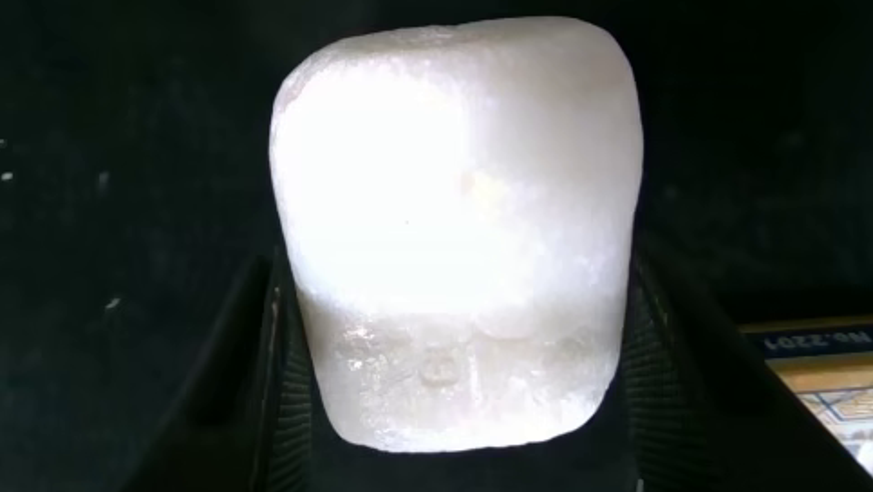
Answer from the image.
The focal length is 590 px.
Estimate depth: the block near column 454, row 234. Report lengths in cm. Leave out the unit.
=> 9.9
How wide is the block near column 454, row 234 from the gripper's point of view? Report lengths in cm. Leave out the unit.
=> 6.2
